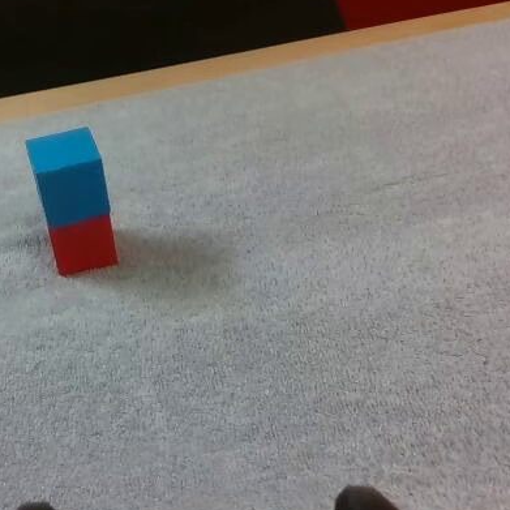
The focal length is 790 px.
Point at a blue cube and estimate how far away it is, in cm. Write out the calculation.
Location: (67, 165)
Endpoints: (58, 133), (82, 221)
Size in pixels = sqrt((82 - 58)^2 + (221 - 133)^2) = 91 px
Physical size: about 5.5 cm
Distance from the camera = focal length * physical size / size in pixels = 790 * 5.5 / 91 = 47.7 cm
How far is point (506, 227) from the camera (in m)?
0.487
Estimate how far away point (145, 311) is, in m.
0.473
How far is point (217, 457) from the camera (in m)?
0.389
